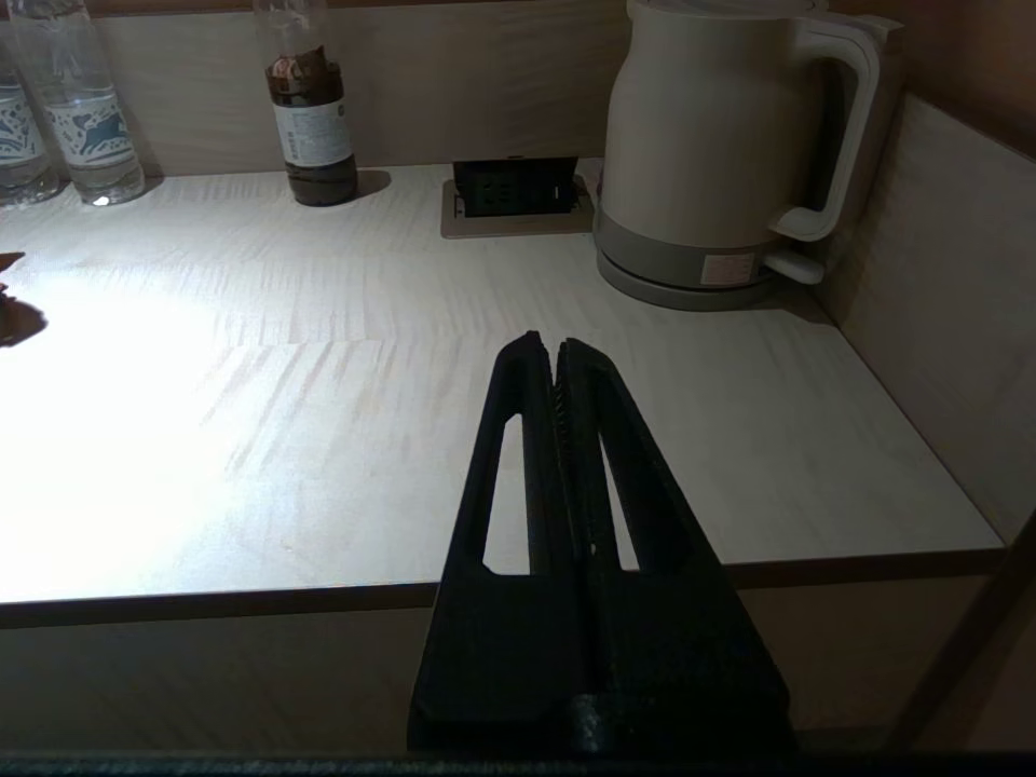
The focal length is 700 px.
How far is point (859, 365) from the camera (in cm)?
44.0
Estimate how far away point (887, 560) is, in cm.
32.9
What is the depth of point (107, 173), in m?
0.655
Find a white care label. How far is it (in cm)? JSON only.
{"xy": [315, 144], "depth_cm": 61.7}
